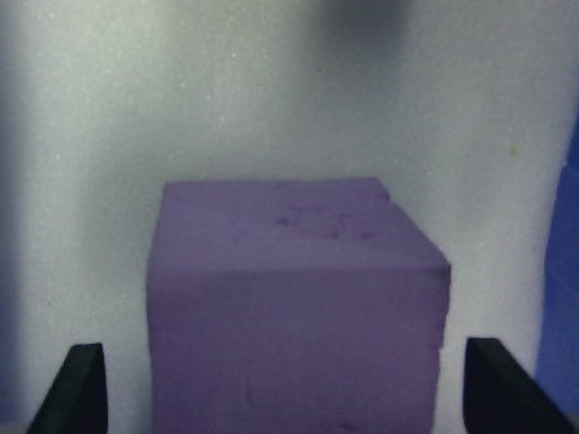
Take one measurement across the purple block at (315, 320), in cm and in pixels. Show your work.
Physical size ≈ 5.7 cm
Edges: (148, 320), (445, 320)
Apparent size = 445 − 148 = 297 px
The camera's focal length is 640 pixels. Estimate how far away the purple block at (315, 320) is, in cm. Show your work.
Distance = focal length × physical size ÷ apparent size = 640 × 5.7 ÷ 297 = 12.3 cm
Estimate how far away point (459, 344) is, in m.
0.19
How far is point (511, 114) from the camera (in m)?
0.17
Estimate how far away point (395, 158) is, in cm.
17.4
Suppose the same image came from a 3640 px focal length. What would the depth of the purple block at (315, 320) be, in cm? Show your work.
Distance = focal length × physical size ÷ apparent size = 3640 × 5.7 ÷ 297 = 69.9 cm
